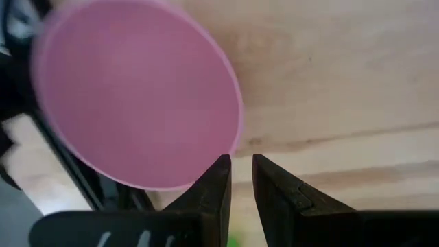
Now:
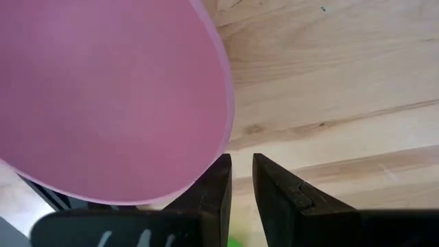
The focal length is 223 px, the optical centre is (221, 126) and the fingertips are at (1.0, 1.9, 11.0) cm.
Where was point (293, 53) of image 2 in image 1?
[288, 87]
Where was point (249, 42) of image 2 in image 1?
[254, 76]
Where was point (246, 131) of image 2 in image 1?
[249, 143]
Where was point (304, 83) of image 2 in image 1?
[297, 108]
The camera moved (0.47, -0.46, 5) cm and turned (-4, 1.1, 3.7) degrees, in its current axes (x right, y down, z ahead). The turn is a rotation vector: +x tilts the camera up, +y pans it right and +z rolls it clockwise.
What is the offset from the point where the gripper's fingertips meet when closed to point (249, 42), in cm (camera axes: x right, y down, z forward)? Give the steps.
In image 1: (254, 76)
Lens distortion: small
Without the rotation = (254, 76) rotated by (4, -1.1, -3.7) degrees = (246, 58)
Parallax in y = 58 − 42 = 16 px
Pixels from centre = 58 − 126 = -68 px
Depth = (focal length × move down − pixels from centre × move ahead) / parallax = (223 × (-0.46) − (-68) × 5) / 16 = (-102.58 − (-340)) / 16 = 237.42 / 16 = 14.8 cm
Right of the camera = (x − centre x) × depth / focal length = (249 − 221) × 14.8 / 223 = 1.9 cm
Down from the camera = (y − centre y) × depth / focal length = (42 − 126) × 14.8 / 223 = -5.6 cm
Offset = (right, down, depth) − fingertips = (1.9, -5.6, 14.8) − (1.0, 1.9, 11.0) = (0.9, -7.5, 3.8) cm
Between the fingers? no
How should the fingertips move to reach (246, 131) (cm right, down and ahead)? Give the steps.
In image 1: (249, 143)
Lens distortion: small
Without the rotation = (249, 143) rotated by (4, -1.1, -3.7) degrees = (245, 126)
Parallax in y = 126 − 131 = -5 px, too small to triangulate
Depth by eye ≈ 18.8 cm
Right of the camera = (x − centre x) × depth / focal length = (246 − 221) × 18.8 / 223 = 2.1 cm
Down from the camera = (y − centre y) × depth / focal length = (131 − 126) × 18.8 / 223 = 0.4 cm
Offset = (right, down, depth) − fingertips = (2.1, 0.4, 18.8) − (1.0, 1.9, 11.0) = (1.1, -1.5, 7.8) cm
Between the fingers? no
